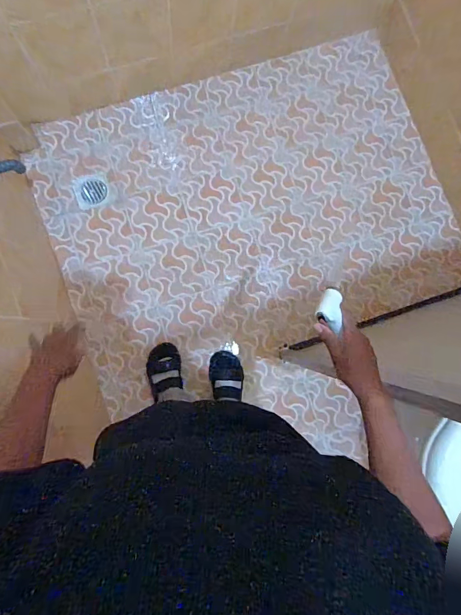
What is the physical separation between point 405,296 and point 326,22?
100.1 centimetres

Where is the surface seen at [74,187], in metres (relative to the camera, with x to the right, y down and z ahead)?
(-0.521, -0.403, 1.314)

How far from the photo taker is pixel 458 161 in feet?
4.434

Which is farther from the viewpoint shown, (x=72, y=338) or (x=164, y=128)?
(x=164, y=128)

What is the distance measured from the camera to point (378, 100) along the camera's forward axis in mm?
1415

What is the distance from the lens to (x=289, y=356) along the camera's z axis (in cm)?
135.5

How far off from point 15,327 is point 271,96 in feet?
3.790

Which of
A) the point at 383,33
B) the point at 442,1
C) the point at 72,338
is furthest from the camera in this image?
the point at 383,33

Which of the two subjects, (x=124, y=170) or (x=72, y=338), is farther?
(x=124, y=170)

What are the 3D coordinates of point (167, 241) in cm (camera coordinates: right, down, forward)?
(-21.0, -22.3, 133.2)

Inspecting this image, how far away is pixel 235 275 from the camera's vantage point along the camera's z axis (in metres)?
1.352

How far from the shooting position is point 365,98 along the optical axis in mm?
1417

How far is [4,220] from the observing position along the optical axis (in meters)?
0.946

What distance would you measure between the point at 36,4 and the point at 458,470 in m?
1.449

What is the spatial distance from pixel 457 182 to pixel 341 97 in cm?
51.2

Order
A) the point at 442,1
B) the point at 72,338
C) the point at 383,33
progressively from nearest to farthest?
1. the point at 72,338
2. the point at 442,1
3. the point at 383,33

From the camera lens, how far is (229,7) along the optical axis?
1107mm

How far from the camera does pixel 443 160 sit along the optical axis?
1.399m

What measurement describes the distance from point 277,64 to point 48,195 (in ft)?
3.044

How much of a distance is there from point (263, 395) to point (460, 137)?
1.090 meters

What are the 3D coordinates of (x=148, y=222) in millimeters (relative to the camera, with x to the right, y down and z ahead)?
(-274, -287, 1334)

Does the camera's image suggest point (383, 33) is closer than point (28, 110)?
No

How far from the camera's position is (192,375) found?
129.2 cm
